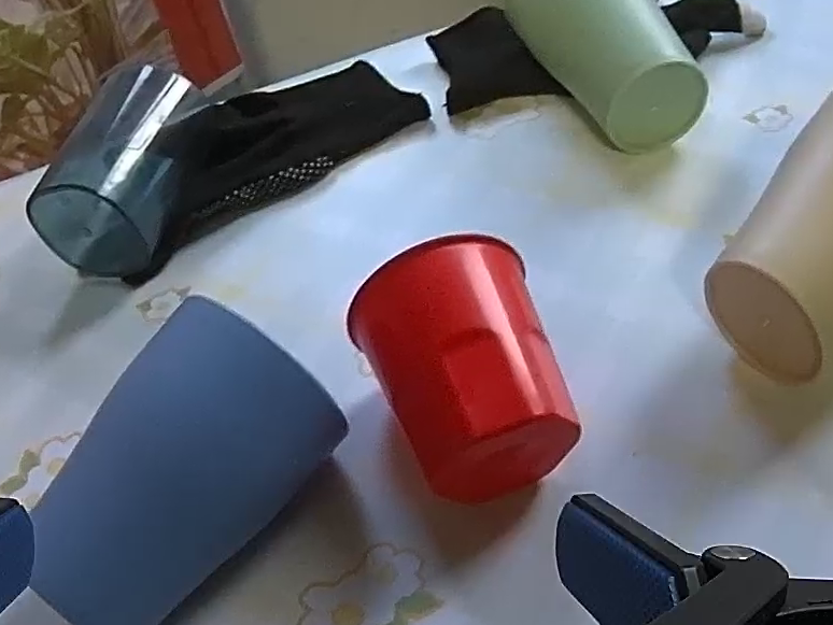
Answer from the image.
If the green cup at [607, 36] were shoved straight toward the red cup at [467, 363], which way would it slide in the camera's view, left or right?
left
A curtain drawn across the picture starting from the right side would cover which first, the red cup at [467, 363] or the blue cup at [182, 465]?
the red cup
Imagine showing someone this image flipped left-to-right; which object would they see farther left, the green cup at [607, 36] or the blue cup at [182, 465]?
the green cup
